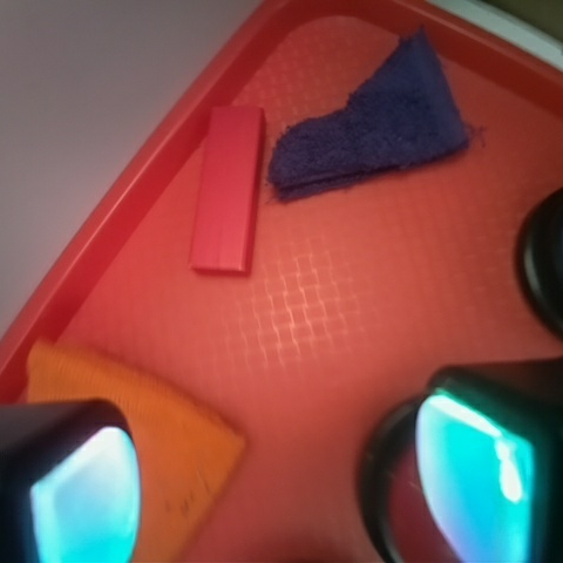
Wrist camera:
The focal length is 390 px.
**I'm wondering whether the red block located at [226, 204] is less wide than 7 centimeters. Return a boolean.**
true

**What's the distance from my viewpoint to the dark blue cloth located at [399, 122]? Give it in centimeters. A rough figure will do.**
20 centimeters

